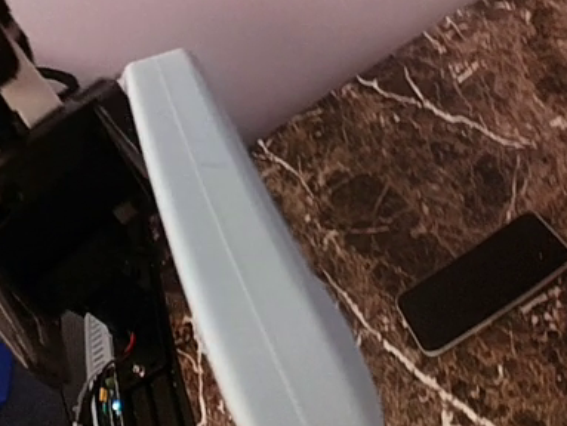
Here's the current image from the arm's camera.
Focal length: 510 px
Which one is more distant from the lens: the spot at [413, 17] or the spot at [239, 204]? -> The spot at [413, 17]
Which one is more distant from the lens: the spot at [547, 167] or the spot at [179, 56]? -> The spot at [547, 167]
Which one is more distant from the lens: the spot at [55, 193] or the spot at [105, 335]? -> The spot at [105, 335]
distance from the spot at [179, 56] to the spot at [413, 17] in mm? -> About 723 millimeters
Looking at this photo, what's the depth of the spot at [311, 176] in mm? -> About 591 millimeters
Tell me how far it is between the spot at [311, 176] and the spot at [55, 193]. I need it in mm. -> About 426 millimeters
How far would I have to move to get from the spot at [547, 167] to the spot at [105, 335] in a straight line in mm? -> About 528 millimeters
